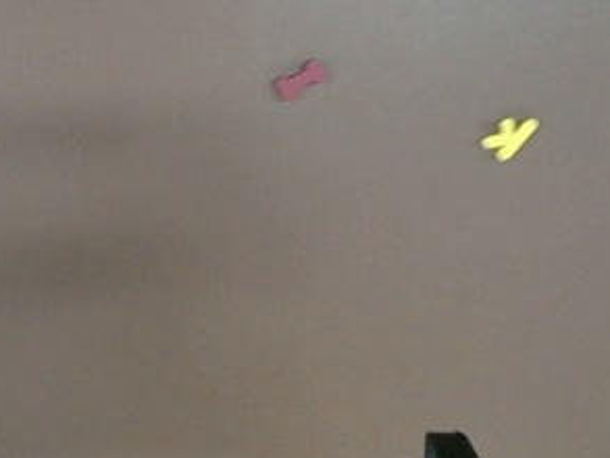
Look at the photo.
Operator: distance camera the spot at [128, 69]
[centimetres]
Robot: 53.2 cm from the camera.
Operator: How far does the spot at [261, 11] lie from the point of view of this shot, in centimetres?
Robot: Maybe 52.8 cm.
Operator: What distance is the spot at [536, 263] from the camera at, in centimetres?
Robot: About 58.7 cm.
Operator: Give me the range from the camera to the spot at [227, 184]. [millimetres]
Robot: Close to 557 mm.
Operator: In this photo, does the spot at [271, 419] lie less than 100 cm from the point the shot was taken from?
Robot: yep
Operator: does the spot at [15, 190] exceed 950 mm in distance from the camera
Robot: nope
